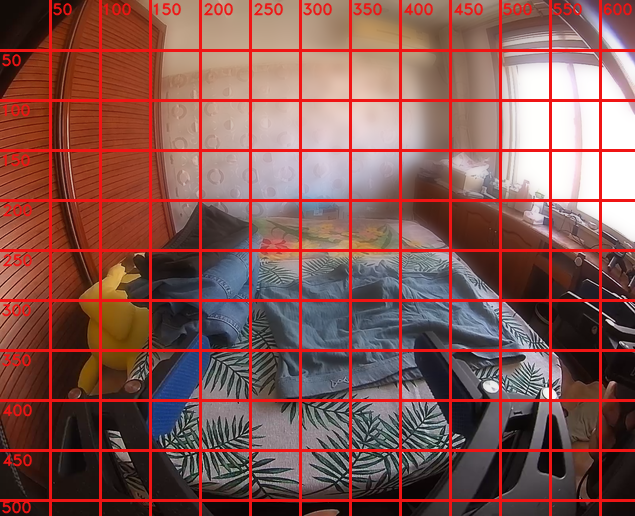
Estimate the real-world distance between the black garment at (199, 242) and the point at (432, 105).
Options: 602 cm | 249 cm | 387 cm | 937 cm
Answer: 249 cm
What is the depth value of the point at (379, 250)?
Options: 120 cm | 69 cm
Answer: 120 cm
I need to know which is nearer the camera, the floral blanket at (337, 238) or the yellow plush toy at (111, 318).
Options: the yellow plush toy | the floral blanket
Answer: the yellow plush toy
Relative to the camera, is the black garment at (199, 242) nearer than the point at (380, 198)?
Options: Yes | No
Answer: Yes
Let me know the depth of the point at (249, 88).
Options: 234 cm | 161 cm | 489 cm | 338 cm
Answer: 161 cm
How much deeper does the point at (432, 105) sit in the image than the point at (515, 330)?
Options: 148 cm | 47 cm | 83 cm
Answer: 148 cm
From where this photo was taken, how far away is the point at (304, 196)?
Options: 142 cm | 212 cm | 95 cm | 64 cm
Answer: 212 cm
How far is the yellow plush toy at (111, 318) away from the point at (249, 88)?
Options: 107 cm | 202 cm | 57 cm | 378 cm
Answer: 202 cm
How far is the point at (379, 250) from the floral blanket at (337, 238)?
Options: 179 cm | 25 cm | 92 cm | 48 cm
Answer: 25 cm
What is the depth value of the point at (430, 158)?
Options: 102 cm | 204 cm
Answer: 204 cm
